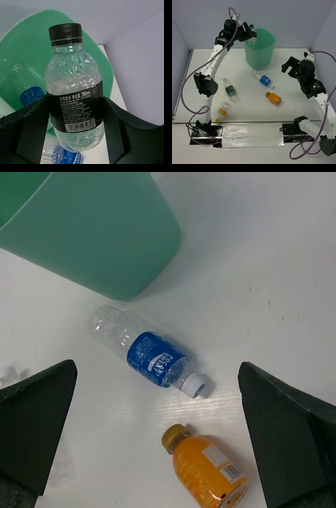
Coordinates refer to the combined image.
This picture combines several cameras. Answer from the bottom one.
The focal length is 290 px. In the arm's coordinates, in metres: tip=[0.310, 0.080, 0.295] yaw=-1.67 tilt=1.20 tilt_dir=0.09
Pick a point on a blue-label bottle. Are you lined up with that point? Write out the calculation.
Blue-label bottle: pixel (146, 355)
Where the gripper would land if it went straight down: (253, 398)
Error right in the picture ≈ -0.130 m
Error up in the picture ≈ 0.056 m
Picture right, in the arm's axes = (cos(yaw), sin(yaw)) = (cos(-1.67), sin(-1.67)) = (-0.099, -0.995)
Picture up, in the arm's axes = (-sin(yaw), cos(yaw)) = (0.995, -0.099)
Move = error right × picture right + error up × picture up = -0.130 × (-0.099, -0.995) + 0.056 × (0.995, -0.099) = (0.069, 0.124) m
Target = tip + move = (0.310, 0.080) + (0.069, 0.124) = (0.379, 0.204) m
Length of the move = √(0.069² + 0.124²) = 0.142 m
Lined up (within 0.02 m)? 0.142 ≥ 0.02, so no
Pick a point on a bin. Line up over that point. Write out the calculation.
Bin: pixel (88, 225)
Where the gripper would land if it went straight down: (253, 398)
Error right in the picture ≈ -0.135 m
Error up in the picture ≈ 0.185 m
Picture right, in the arm's axes = (cos(yaw), sin(yaw)) = (cos(-1.67), sin(-1.67)) = (-0.099, -0.995)
Picture up, in the arm's axes = (-sin(yaw), cos(yaw)) = (0.995, -0.099)
Move = error right × picture right + error up × picture up = -0.135 × (-0.099, -0.995) + 0.185 × (0.995, -0.099) = (0.197, 0.116) m
Target = tip + move = (0.310, 0.080) + (0.197, 0.116) = (0.507, 0.196) m
Length of the move = √(0.197² + 0.116²) = 0.229 m
Already lined up (within 0.02 m)? 0.229 ≥ 0.02, so no
